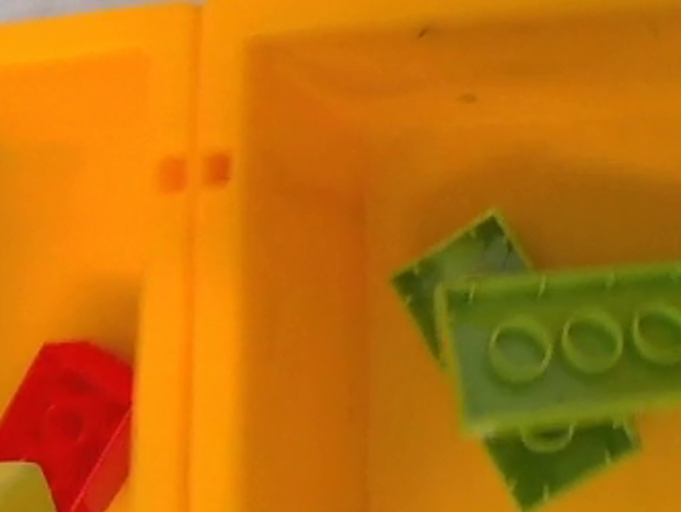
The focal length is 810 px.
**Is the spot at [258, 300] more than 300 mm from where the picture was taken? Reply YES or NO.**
NO

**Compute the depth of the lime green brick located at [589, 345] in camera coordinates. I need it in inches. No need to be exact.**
Maybe 7 in.

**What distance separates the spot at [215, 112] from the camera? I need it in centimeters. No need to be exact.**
Its depth is about 15 cm.

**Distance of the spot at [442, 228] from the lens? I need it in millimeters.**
About 214 mm from the camera.

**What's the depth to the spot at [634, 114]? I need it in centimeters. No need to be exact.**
The spot at [634, 114] sits about 19 cm away.

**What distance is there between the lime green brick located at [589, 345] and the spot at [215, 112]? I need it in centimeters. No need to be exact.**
Close to 9 cm.

